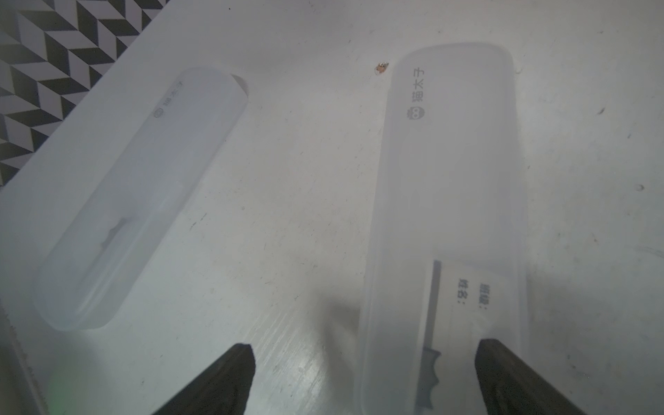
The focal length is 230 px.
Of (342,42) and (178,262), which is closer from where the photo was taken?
(178,262)

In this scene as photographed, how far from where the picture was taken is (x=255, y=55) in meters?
0.236

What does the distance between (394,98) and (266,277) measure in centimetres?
14.8

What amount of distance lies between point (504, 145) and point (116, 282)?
0.947 feet

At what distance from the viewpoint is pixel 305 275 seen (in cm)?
14.7

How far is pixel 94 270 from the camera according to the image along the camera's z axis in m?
0.188

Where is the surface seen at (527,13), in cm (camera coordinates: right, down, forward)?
(14.0, -13.0, 16.5)

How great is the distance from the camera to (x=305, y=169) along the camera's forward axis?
17.3cm

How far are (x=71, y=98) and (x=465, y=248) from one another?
494 mm

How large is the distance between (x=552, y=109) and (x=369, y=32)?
14.6 centimetres

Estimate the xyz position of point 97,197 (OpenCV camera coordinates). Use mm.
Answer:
(-207, -8, 215)

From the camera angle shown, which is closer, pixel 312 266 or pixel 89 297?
pixel 312 266

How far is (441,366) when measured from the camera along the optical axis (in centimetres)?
11.1

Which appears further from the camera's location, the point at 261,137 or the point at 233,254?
the point at 261,137

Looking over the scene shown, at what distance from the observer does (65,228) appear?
0.753 feet

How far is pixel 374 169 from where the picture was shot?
15.7 cm

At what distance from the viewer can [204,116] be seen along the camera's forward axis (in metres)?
0.220

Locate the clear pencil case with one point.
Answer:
(446, 200)
